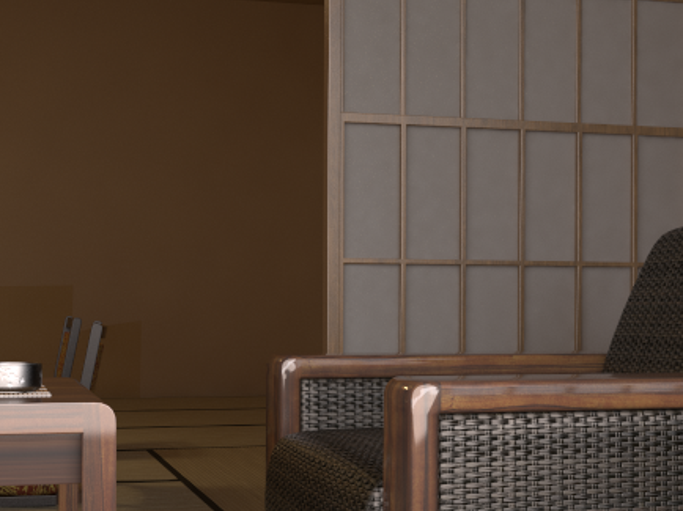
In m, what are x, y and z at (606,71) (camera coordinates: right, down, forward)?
(0.76, -0.53, 3.97)

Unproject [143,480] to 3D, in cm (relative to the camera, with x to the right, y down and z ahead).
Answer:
(-67, 77, 477)

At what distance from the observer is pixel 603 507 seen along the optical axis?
5.68ft

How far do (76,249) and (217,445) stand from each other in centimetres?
302

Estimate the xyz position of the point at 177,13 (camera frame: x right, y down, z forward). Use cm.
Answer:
(-102, -150, 878)

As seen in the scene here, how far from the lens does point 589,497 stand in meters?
1.73

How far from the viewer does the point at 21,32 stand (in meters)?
8.54

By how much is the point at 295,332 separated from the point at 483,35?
541cm

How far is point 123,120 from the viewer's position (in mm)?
8671

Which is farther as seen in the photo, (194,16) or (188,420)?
(194,16)

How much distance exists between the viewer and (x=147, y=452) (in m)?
5.64

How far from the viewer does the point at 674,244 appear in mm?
2464

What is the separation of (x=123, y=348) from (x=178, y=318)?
383mm

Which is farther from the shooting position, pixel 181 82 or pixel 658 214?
pixel 181 82

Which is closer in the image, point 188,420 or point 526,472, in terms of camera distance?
point 526,472

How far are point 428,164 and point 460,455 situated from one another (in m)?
1.54

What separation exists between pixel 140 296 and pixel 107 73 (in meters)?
1.38

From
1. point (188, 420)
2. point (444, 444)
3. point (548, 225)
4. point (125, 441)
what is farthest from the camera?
point (188, 420)

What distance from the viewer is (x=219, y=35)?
348 inches

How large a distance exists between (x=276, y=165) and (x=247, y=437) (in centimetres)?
304

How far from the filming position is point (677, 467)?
1759 millimetres

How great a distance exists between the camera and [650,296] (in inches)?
96.2

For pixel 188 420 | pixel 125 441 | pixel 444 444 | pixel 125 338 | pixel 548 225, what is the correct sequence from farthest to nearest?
pixel 125 338
pixel 188 420
pixel 125 441
pixel 548 225
pixel 444 444
